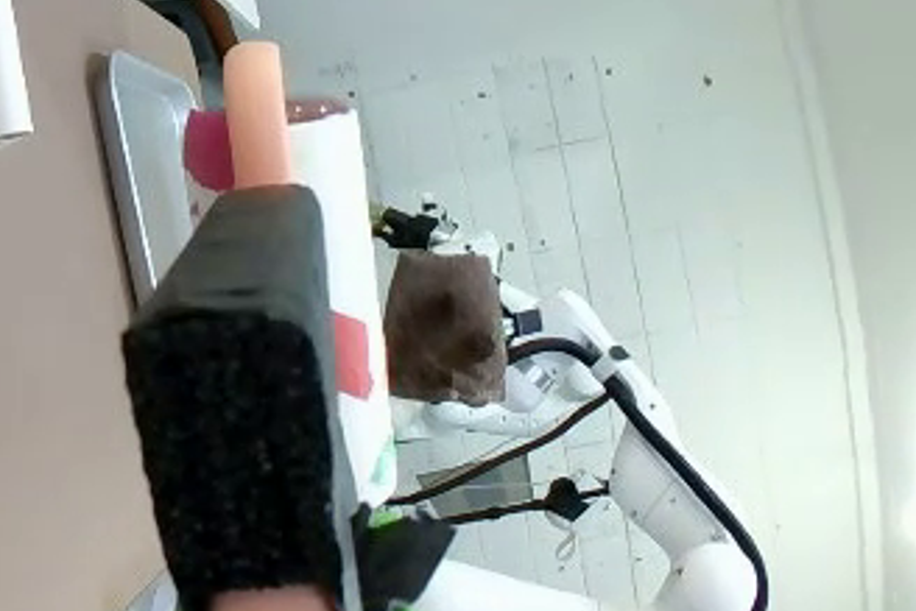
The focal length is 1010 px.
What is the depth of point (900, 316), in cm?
320.8
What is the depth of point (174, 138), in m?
1.179
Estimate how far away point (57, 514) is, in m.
0.713
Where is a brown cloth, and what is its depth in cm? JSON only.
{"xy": [442, 313], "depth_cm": 99.8}
